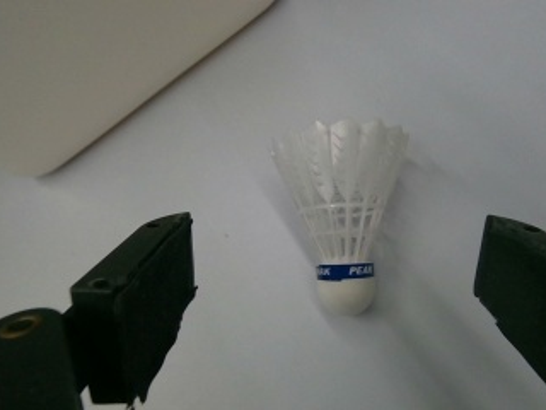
Find the distance between the spot at pixel (427, 369) and the camera. Use centimetres. No need to be exact. Answer in a sentence.
Answer:
The depth of the spot at pixel (427, 369) is 15cm.
If I drew a straight line from the spot at pixel (427, 369) to the spot at pixel (475, 21), how long would it be in centimetres? No need to be exact. Reply in plain English.
Answer:
Straight-line distance, the spot at pixel (427, 369) to the spot at pixel (475, 21): 20cm.
What depth does the camera see the spot at pixel (388, 176) at in centimetres? No need to be exact. Answer in a sentence.
Answer:
Relative to the camera, the spot at pixel (388, 176) sits at a depth of 16cm.
How far apart, point to point, are the spot at pixel (388, 176) and the spot at pixel (203, 214) in centimetres? No need to be exact. Answer in a sentence.
Answer:
Between the spot at pixel (388, 176) and the spot at pixel (203, 214), the distance is 11cm.
